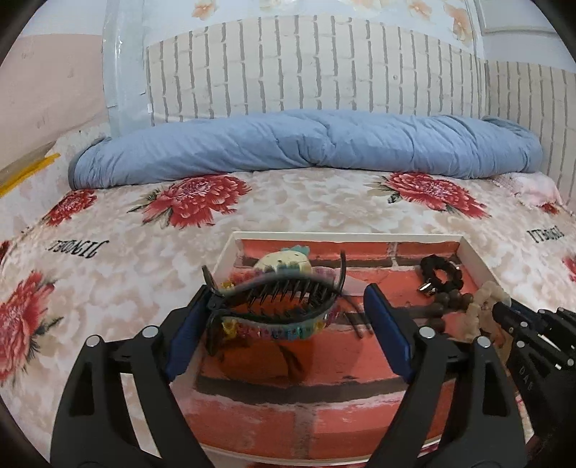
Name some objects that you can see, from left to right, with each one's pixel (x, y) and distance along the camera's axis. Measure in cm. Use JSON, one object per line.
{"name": "red brick-patterned tray", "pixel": [331, 395], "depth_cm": 13.6}
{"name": "black hair tie", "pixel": [432, 285], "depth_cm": 21.1}
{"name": "blue rolled quilt", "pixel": [457, 147], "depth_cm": 51.6}

